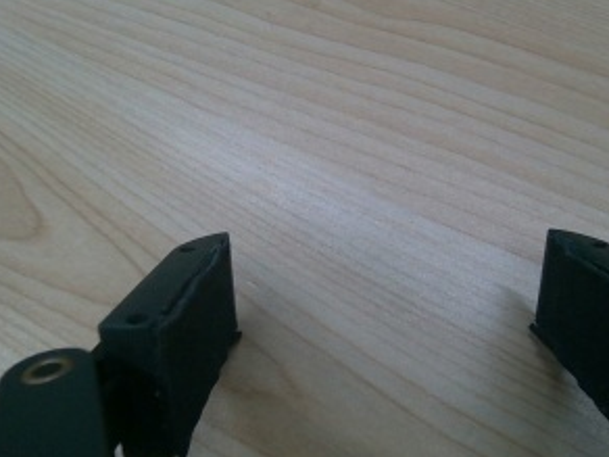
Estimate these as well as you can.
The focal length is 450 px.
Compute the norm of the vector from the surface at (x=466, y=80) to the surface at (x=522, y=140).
1.1 inches
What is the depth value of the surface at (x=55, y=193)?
5.1 inches
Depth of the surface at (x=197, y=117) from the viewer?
5.5 inches
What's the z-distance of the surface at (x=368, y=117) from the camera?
5.4 inches
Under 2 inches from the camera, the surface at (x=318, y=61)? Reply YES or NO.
NO
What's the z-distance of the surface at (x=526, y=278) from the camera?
4.2 inches
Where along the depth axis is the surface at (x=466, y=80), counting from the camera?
5.6 inches
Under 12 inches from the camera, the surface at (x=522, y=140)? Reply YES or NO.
YES
